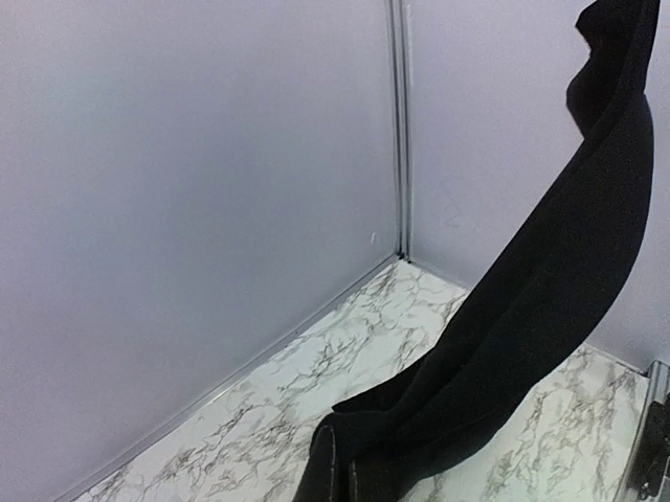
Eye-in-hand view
**What's the distance to point (66, 357) from the camera position? Roughly is fine. Answer in a sentence.**
I'd say 416 millimeters.

**What's the length of the vector from point (263, 69) to point (433, 46)? Roughly is fine. Answer in a sentence.**
It comes to 361 millimeters.

**Looking at this photo, what's the depth of point (568, 421)? Roughly is fine. Tell me briefly.**
Maybe 500 millimeters.

**what depth is point (263, 69) at
Roughly is fine. Answer in a sentence.**
The camera is 495 millimeters from point (263, 69).

**How much distance lies between point (209, 484) and point (73, 108), point to point? Roughly is fine. Tell me briefly.**
About 608 millimeters.

**In this picture, how far from the camera is point (433, 46)? Roughly is fine. Tell me briefly.**
Maybe 617 millimeters.

**What is the depth value of point (73, 108)? Roughly is fine. Tell me briefly.**
Maybe 323 millimeters.

**Tell me if point (209, 484) is nearer to the camera than 300 millimeters.**
No

